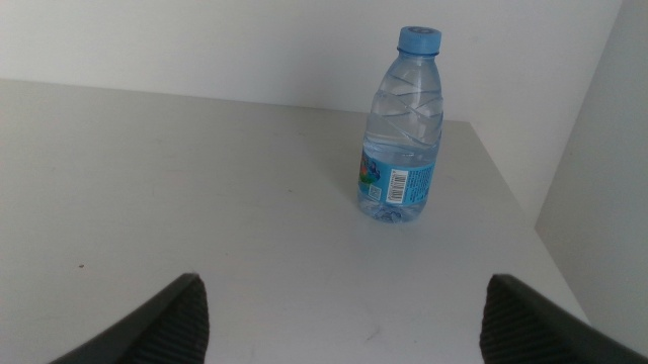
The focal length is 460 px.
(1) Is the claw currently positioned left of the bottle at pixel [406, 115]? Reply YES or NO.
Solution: YES
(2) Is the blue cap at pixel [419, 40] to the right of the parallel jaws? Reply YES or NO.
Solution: YES
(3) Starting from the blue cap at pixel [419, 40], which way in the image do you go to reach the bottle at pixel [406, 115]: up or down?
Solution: down
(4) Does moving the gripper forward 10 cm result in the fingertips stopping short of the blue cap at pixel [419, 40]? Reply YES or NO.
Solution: YES
